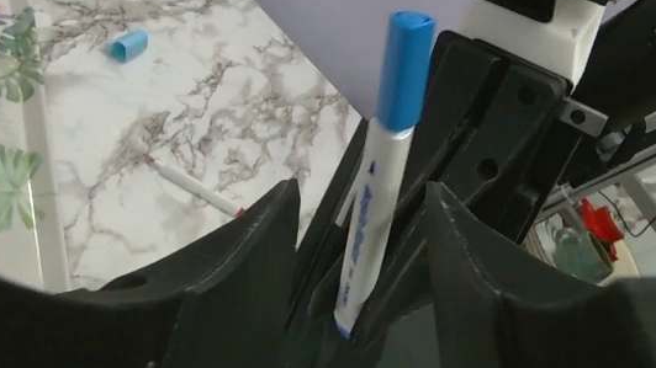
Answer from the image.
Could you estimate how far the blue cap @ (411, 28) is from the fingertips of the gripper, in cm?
5.5 centimeters

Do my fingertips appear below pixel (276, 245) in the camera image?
no

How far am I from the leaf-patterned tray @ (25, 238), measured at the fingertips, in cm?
32.9 centimeters

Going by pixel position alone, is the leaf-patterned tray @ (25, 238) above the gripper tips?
no

